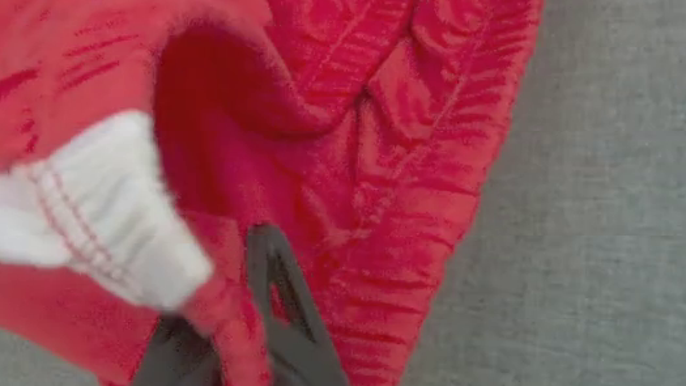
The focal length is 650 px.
The depth of the red waistband at (348, 39) is 164 millimetres.
In camera coordinates, the point at (604, 24) has a depth of 160 millimetres.
Straight-line distance, the red waistband at (348, 39) to the point at (604, 24): 58 millimetres.
